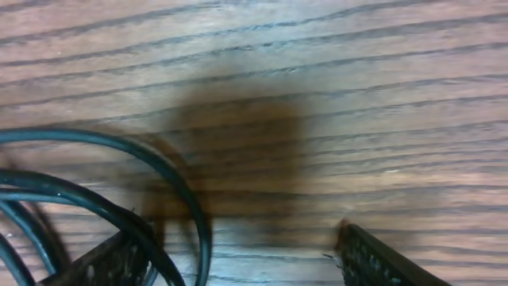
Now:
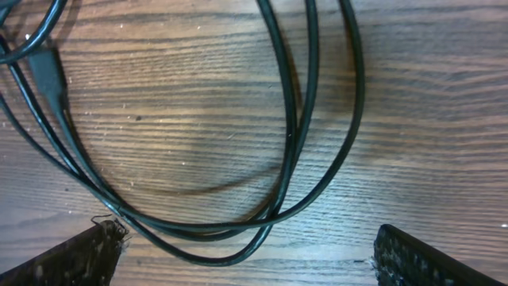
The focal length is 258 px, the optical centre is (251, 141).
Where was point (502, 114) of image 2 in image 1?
out of view
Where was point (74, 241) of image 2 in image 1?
on the gripper
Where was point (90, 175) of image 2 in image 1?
out of view
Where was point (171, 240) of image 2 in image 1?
out of view
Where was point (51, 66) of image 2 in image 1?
out of view
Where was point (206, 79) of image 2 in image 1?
out of view
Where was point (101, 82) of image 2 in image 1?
out of view
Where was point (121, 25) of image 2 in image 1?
out of view
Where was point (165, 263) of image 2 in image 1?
out of view
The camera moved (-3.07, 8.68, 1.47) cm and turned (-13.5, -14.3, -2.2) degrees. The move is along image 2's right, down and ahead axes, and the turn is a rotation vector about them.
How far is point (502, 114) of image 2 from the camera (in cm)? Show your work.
Same point in image 1: out of view, so can't triangulate
Depth: about 10.0 cm
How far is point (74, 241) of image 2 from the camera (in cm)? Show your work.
Same point in image 1: it moves with the camera, so can't triangulate
Depth: about 7.4 cm
